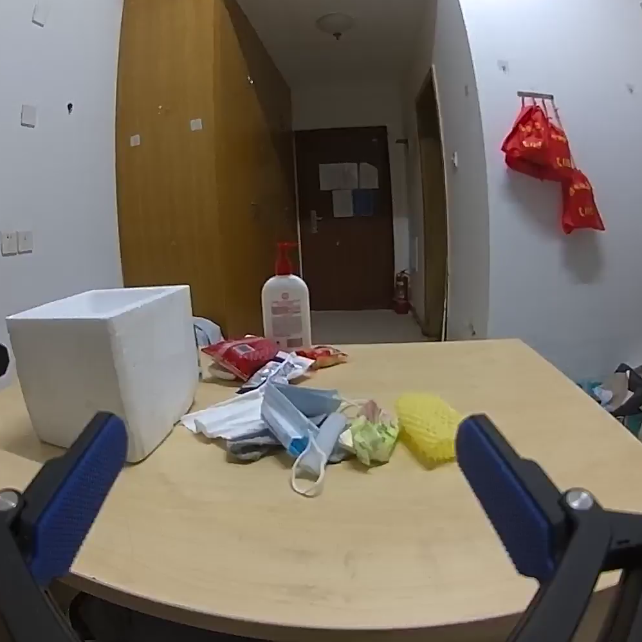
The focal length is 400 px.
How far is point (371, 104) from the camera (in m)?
3.977
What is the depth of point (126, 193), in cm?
195.1
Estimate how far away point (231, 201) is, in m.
2.099
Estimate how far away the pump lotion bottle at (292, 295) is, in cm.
68.1
